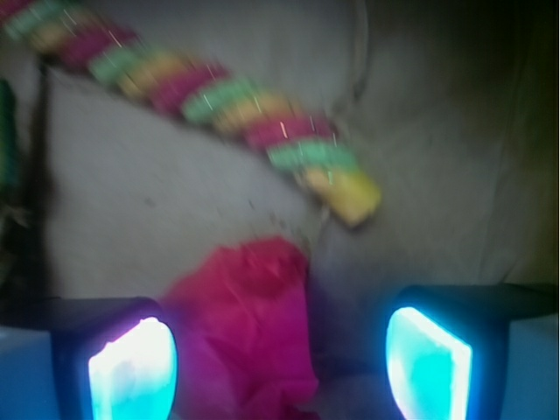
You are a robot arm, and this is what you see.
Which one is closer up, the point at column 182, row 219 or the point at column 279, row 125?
Pretty sure it's the point at column 279, row 125.
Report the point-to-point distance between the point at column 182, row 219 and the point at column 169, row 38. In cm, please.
Estimated: 6.1 centimeters.
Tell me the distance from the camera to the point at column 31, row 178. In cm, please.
I'd estimate 9.9 centimeters.
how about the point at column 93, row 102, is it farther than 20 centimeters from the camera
Nope.
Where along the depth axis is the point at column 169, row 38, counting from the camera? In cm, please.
The point at column 169, row 38 sits about 9.3 centimeters away.
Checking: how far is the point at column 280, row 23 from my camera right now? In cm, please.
Maybe 9.0 centimeters.
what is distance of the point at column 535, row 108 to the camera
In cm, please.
Its depth is about 8.1 centimeters.
